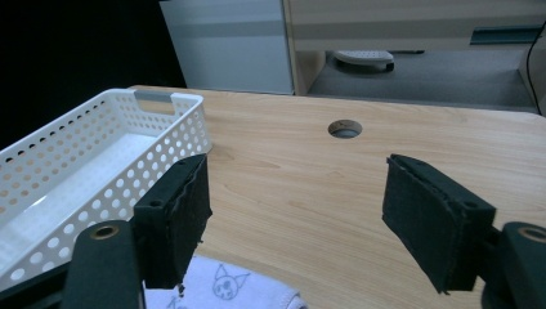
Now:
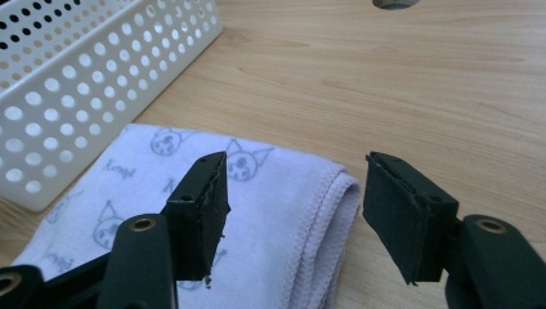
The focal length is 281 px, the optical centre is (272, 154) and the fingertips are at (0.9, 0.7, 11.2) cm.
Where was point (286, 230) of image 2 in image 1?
out of view
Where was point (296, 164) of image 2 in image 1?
[265, 288]
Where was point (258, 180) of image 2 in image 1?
[238, 299]
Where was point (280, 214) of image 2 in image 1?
out of view
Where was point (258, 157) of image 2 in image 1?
[238, 281]
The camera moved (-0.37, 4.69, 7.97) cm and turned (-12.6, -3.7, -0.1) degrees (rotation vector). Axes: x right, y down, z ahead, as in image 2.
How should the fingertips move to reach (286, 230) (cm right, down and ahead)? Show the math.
Same point in image 1: out of view, so can't triangulate
Depth by eye ≈ 12.7 cm
Right of the camera = (x − centre x) × depth / focal length = (286 − 272) × 12.7 / 281 = 0.6 cm
Down from the camera = (y − centre y) × depth / focal length = (230 − 154) × 12.7 / 281 = 3.4 cm
From the fingertips = (right, down, depth) − fingertips = (0.6, 3.4, 12.7) − (0.9, 0.7, 11.2) = (-0.3, 2.7, 1.5) cm
Is that point where the fingertips would close? no
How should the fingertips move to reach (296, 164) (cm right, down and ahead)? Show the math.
Same point in image 1: (265, 288)
Lens distortion: small
Without the rotation = (265, 288) rotated by (12.6, 3.7, 0.1) degrees = (283, 218)
Shift in y = 218 − 164 = 54 px
Pixels from centre = 218 − 154 = 64 px
Depth = (focal length × move down − pixels from centre × move ahead) / shift = (281 × 4.69 − 64 × 7.97) / 54 = (1317.89 − 510.08) / 54 = 807.81 / 54 = 15.0 cm
Right of the camera = (x − centre x) × depth / focal length = (296 − 272) × 15.0 / 281 = 1.3 cm
Down from the camera = (y − centre y) × depth / focal length = (164 − 154) × 15.0 / 281 = 0.5 cm
From the fingertips = (right, down, depth) − fingertips = (1.3, 0.5, 15.0) − (0.9, 0.7, 11.2) = (0.4, -0.2, 3.8) cm
Is that point where the fingertips would close? no
